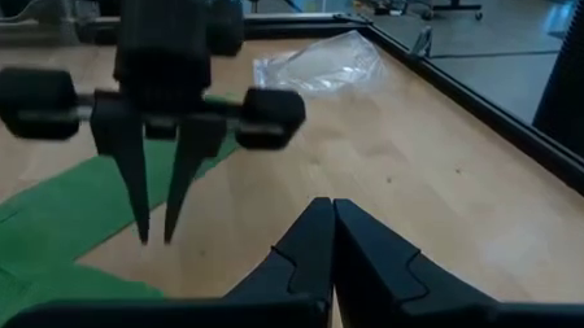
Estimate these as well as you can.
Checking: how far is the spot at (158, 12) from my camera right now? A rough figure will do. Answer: 9 inches
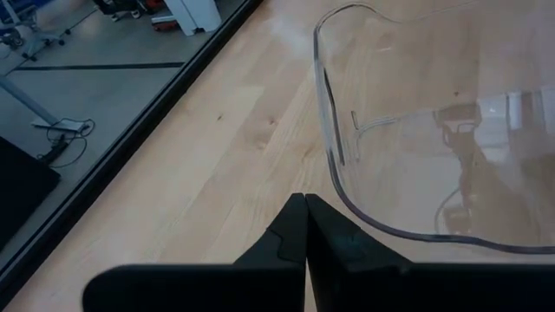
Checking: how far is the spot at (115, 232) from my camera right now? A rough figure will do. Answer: 11 inches
